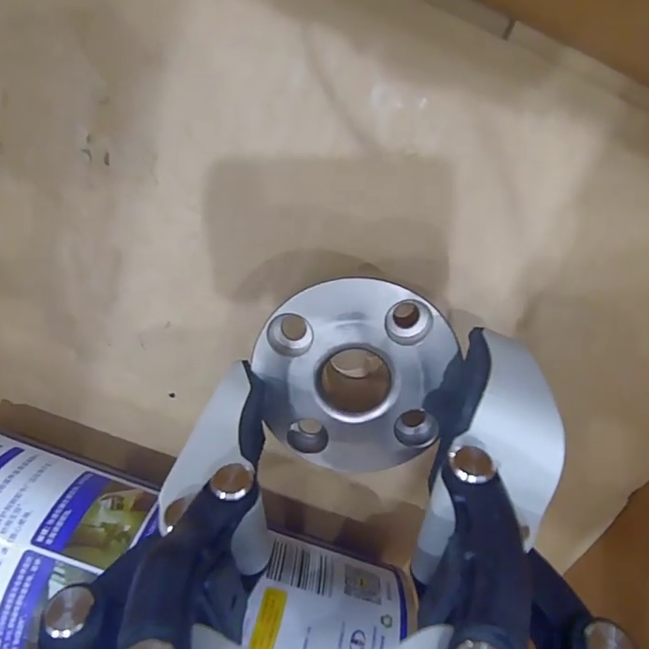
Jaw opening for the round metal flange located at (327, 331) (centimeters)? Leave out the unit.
4.5

